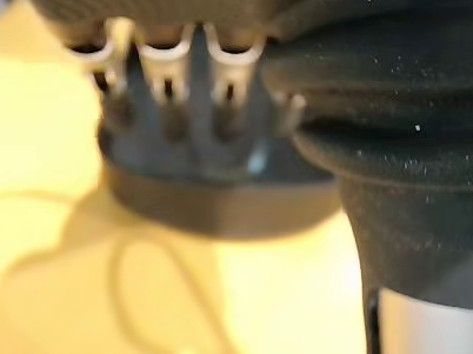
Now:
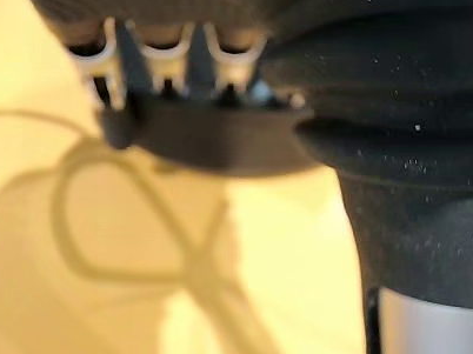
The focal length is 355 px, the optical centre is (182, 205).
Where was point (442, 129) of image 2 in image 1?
on the gripper
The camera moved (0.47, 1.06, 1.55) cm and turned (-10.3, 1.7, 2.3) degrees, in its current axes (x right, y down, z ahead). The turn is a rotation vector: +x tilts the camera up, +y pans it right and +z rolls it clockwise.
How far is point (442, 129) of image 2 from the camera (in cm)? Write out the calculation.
In image 1: it moves with the camera, so can't triangulate
Depth ≈ 4.7 cm
